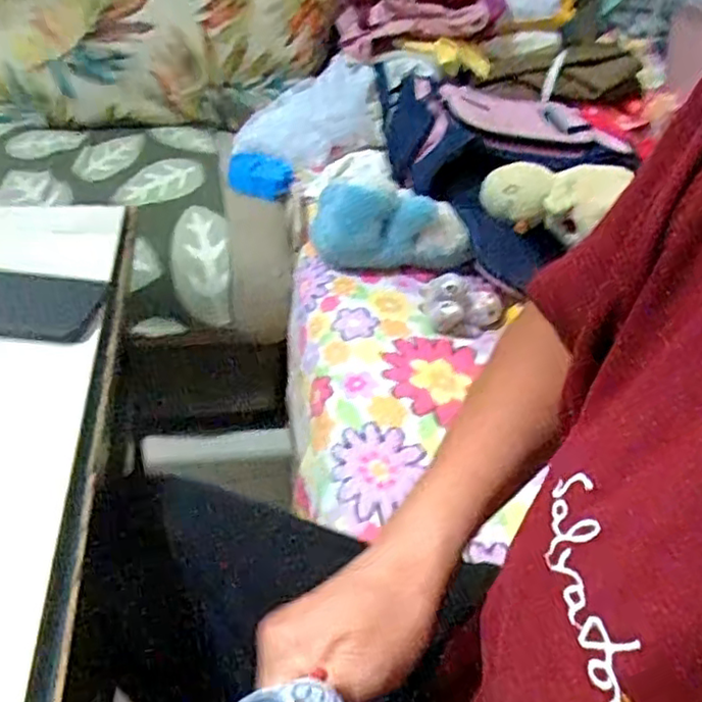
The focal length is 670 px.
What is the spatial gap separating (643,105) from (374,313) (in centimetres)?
90.4

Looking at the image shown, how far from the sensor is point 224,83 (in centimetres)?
122.6

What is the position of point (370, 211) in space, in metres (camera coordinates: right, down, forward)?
(0.025, -0.175, 0.837)

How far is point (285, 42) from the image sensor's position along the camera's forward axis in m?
1.253

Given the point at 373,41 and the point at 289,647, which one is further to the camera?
the point at 373,41

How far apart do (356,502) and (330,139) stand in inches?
30.38

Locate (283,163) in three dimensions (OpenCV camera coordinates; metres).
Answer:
(-0.116, -0.320, 1.139)

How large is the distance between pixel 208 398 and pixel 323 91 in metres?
0.597

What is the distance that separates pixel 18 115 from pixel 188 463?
2.296ft

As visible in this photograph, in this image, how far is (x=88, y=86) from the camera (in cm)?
118.4

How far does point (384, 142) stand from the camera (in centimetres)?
121.3

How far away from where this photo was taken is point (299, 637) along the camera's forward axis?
0.286 meters

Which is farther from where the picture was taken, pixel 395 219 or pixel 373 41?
pixel 373 41

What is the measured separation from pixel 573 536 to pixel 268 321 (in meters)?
0.849

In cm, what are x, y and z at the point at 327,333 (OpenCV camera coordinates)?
(-2.9, -2.2, 82.2)

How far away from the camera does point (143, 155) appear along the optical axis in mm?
1177

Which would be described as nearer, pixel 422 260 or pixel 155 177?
pixel 422 260

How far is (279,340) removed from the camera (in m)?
1.067

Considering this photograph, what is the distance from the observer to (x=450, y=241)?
0.874 meters

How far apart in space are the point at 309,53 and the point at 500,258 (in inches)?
25.33

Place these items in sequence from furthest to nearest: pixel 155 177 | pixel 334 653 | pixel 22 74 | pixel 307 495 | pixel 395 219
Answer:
pixel 22 74
pixel 155 177
pixel 395 219
pixel 307 495
pixel 334 653

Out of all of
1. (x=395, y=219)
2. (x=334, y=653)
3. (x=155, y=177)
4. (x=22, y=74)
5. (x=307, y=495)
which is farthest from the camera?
(x=22, y=74)

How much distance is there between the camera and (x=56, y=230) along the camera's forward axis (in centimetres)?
67.0
